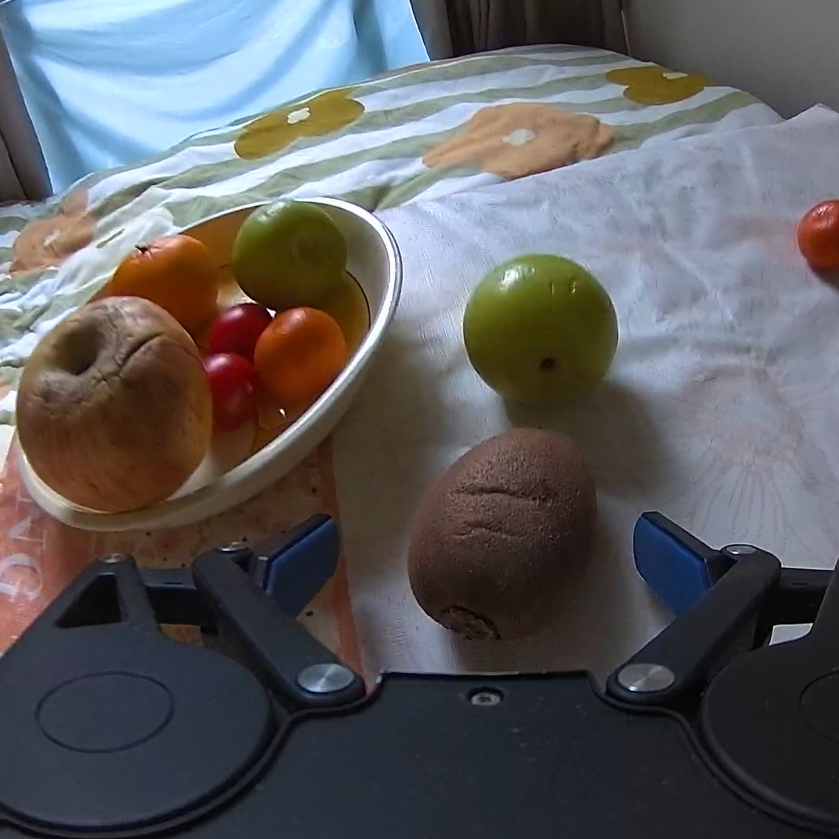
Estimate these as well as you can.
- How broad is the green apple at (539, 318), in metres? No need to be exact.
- 0.05 metres.
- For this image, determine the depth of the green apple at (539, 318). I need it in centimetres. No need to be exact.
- 17 centimetres.
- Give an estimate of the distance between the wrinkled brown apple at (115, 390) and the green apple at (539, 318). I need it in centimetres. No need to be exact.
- 13 centimetres.
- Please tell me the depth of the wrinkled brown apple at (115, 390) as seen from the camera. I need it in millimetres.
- 127 millimetres.
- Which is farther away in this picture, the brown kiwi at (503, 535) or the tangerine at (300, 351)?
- The tangerine.
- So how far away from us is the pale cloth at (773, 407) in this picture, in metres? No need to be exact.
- 0.19 metres.
